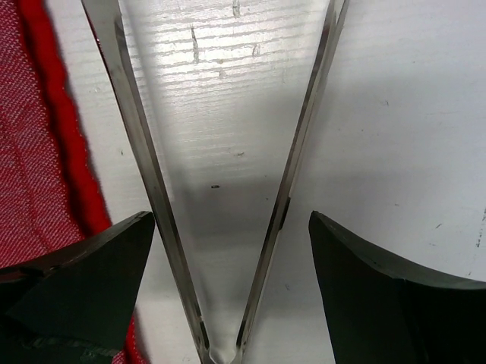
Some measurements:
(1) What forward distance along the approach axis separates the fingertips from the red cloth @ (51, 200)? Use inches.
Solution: 0.3 inches
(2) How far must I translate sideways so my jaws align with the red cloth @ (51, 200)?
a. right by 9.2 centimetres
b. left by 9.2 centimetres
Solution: b.
